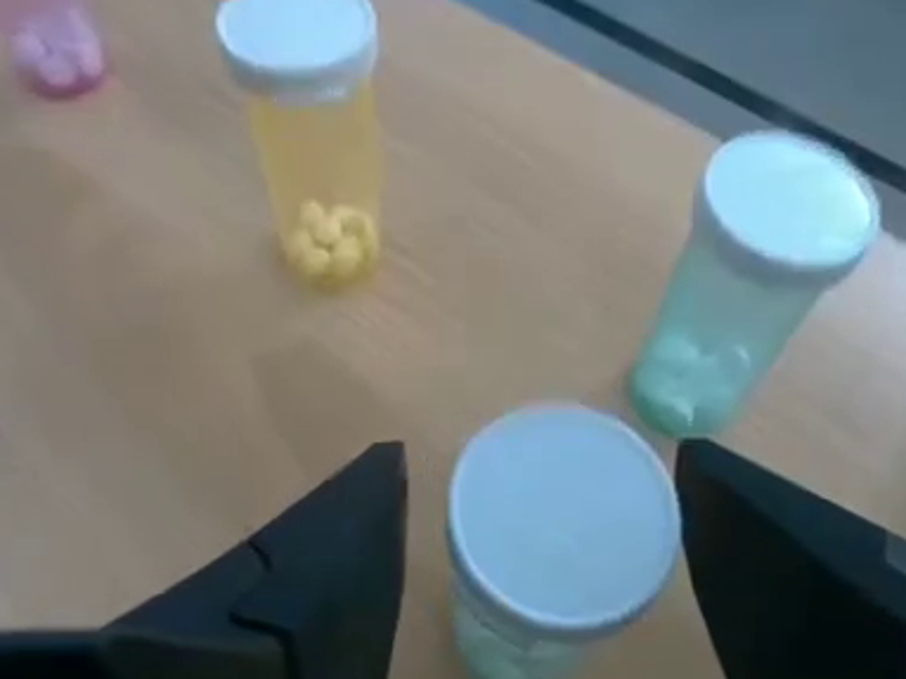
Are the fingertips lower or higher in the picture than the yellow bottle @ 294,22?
lower

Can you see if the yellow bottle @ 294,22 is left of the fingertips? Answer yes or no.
yes

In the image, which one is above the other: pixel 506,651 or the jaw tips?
the jaw tips

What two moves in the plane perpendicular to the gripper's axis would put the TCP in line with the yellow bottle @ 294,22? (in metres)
left by 0.041 m, up by 0.060 m

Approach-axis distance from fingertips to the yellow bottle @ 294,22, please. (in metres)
around 0.040 m

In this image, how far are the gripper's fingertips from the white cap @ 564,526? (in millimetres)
around 26 mm

